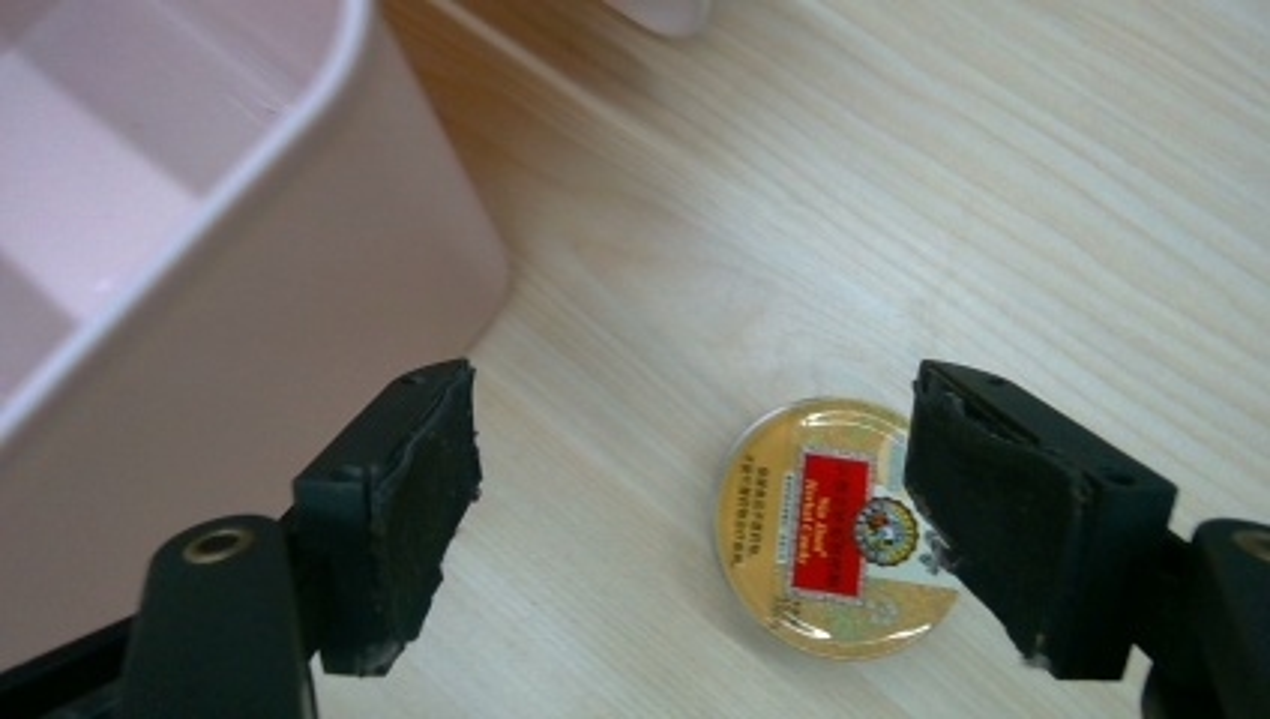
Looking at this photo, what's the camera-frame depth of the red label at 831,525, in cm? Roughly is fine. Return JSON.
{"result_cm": 18}
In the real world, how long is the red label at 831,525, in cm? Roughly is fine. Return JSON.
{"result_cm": 4}
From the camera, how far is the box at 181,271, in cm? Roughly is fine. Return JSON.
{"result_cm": 9}
